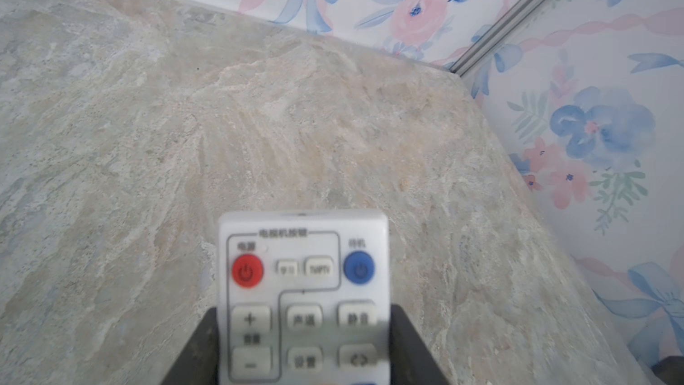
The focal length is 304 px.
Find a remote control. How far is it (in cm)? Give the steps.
Pixel: (303, 285)
Edges: (216, 311), (389, 311)
Size in pixels = 389 - 216 = 173 px
Real size ≈ 4.8 cm
Depth = focal length · real size / size in pixels = 304 · 4.8 / 173 = 8.4 cm
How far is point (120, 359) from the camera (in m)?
0.216
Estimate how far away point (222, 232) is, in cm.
8.4
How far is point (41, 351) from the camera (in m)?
0.201
